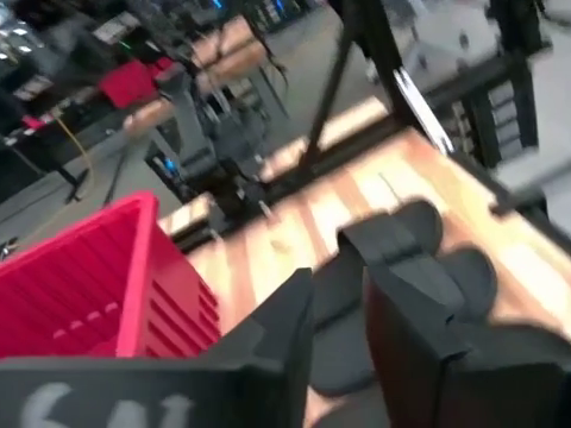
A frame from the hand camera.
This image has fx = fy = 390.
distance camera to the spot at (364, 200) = 62.3 cm
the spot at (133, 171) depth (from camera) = 375.6 cm
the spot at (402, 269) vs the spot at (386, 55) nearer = The spot at (402, 269)
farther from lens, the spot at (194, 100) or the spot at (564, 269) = The spot at (194, 100)
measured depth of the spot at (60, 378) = 3.6 cm
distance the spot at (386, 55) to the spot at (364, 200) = 24.0 cm
